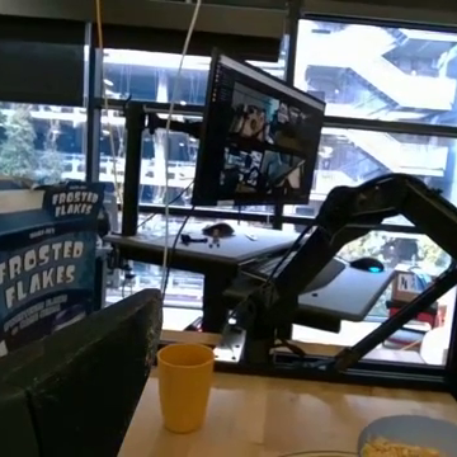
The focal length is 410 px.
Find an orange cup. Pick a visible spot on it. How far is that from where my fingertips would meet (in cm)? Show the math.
Where the fingertips would meet: pixel (308, 304), depth ≈ 11.0 cm
Orange cup: pixel (185, 361), depth ≈ 59.1 cm
Ahead = object depth - fingertip depth = 59.1 - 11.0 = 48.1 cm
Right of the fingertips ≈ -13.2 cm
Down from the fingertips ≈ 16.6 cm
Straight-line distance = √(ahead² + right² + down²) = √(48.1² + (-13.2)² + 16.6²) = 52.6 cm
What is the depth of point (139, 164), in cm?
123.7
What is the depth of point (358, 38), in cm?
316.9
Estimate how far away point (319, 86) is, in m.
3.22
